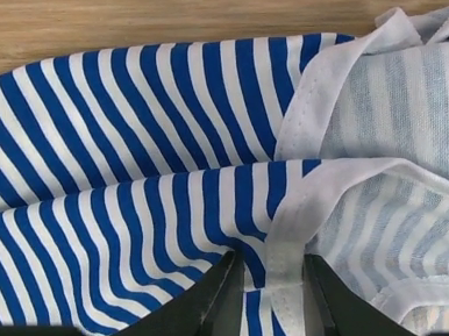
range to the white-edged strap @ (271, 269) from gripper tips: 0.4 centimetres
